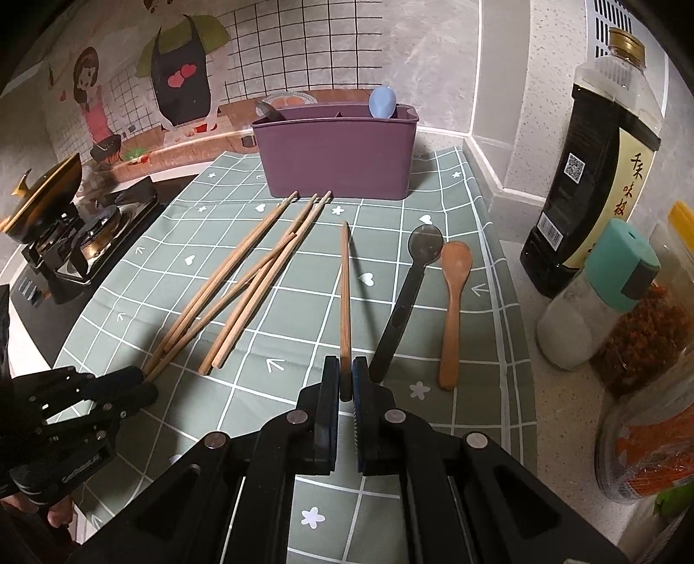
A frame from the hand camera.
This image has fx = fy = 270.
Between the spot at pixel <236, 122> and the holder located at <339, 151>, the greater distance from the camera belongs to the spot at pixel <236, 122>.
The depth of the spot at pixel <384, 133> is 9.5 in.
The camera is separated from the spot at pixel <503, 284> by 7.8 in.
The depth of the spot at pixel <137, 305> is 8.8 in.
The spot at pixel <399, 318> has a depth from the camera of 7.9 in.
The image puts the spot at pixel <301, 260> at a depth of 9.7 in.
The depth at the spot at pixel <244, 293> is 8.9 in.
